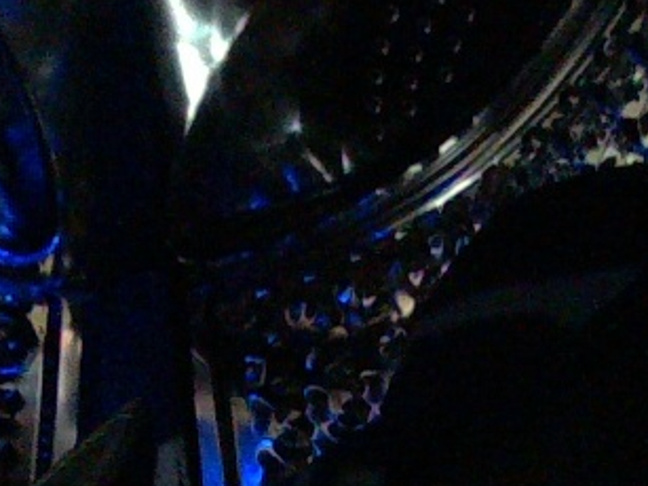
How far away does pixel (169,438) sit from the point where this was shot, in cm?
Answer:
39.7
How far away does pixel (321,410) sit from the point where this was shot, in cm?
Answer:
41.6
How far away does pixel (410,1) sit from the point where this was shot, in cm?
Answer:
43.3
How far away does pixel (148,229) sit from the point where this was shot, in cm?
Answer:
47.3
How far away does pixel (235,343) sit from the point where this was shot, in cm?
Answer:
46.5
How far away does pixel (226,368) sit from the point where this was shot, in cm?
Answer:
45.1
